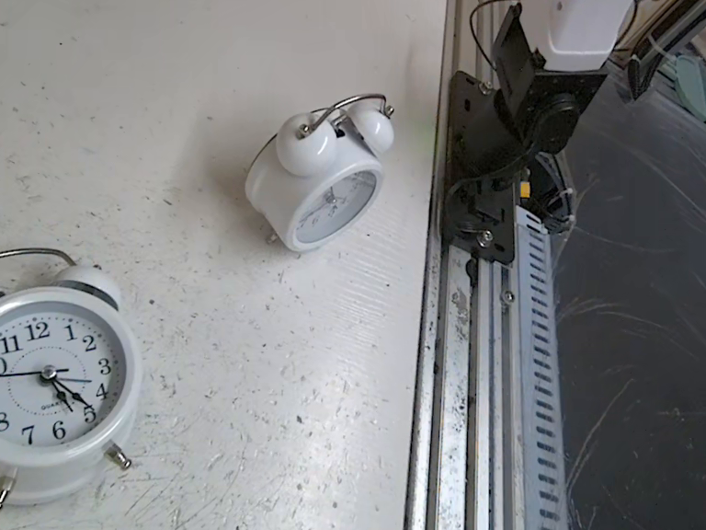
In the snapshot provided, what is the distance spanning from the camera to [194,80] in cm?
45.7

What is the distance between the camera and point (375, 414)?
410mm

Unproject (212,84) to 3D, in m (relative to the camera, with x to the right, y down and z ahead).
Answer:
(-0.105, -0.129, 0.465)

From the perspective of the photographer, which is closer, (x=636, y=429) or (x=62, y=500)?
(x=62, y=500)

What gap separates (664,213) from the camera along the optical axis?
2.216 ft

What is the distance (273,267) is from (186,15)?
0.208 metres

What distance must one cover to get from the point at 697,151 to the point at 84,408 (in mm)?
779

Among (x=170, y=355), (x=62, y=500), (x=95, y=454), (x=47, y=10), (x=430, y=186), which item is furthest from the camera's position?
(x=430, y=186)

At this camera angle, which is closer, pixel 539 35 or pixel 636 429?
pixel 539 35

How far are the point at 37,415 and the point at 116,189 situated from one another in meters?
0.150

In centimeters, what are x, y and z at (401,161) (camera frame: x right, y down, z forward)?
(4.2, -8.4, 52.1)

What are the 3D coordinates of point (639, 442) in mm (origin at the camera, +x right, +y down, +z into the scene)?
(236, 135, 500)

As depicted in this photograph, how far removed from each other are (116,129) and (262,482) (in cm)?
23.1

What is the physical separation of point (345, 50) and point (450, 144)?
0.411ft

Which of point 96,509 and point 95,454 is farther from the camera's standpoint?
point 96,509

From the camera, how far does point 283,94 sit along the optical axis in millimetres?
493

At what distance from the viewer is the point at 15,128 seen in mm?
381

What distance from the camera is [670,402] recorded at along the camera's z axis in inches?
21.20

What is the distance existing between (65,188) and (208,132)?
105mm

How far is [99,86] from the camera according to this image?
0.419 metres

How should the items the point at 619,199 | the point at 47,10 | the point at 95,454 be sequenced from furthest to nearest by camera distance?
the point at 619,199 → the point at 47,10 → the point at 95,454

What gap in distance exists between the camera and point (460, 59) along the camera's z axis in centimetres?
62.3

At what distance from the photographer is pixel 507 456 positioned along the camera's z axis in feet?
1.428
